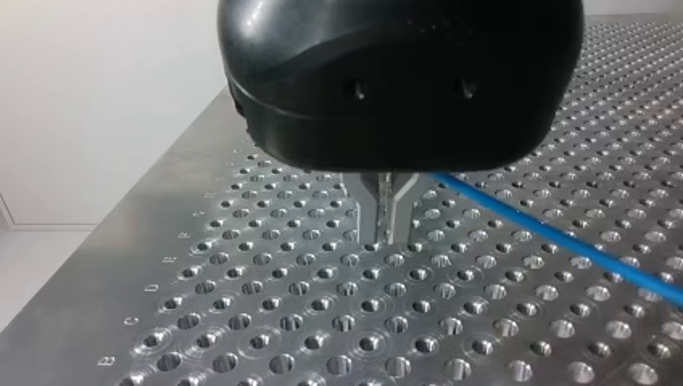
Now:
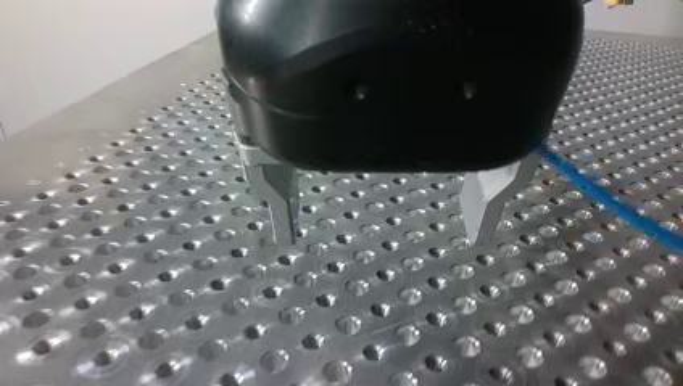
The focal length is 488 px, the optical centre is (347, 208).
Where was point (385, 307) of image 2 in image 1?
[602, 346]
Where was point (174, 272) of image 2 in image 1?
[373, 339]
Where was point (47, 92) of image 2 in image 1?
[38, 141]
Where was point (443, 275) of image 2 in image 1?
[635, 301]
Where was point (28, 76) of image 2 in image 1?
[16, 127]
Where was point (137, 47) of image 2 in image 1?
[127, 84]
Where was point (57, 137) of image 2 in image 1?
[162, 204]
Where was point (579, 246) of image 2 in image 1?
out of view
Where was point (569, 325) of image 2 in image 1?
out of view
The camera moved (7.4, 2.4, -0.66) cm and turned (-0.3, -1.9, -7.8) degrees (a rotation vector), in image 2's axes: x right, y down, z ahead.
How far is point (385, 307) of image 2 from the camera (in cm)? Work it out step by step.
Match in image 1: (602, 346)
Lens distortion: small
With the camera's turn undone = (602, 346) rotated by (0.3, 1.9, 7.8) degrees = (601, 381)
Disparity in x = 601 - 385 = 216 px
Pixels from centre = 601 - 347 = 254 px
Depth = (focal length · move right - pixels from centre · move ahead) / disparity = (488 · 7.4 - 254 · (-0.66)) / 216 = (3611.2 - (-167.64)) / 216 = 3778.84 / 216 = 17.5 cm
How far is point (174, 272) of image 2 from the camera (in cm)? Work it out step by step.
Match in image 1: (373, 339)
Lens distortion: small
With the camera's turn undone = (373, 339) rotated by (0.3, 1.9, 7.8) degrees = (371, 340)
Disparity in x = 371 - 174 = 197 px
Pixels from centre = 371 - 347 = 24 px
Depth = (focal length · move right - pixels from centre · move ahead) / disparity = (488 · 7.4 - 24 · (-0.66)) / 197 = (3611.2 - (-15.84)) / 197 = 3627.04 / 197 = 18.4 cm
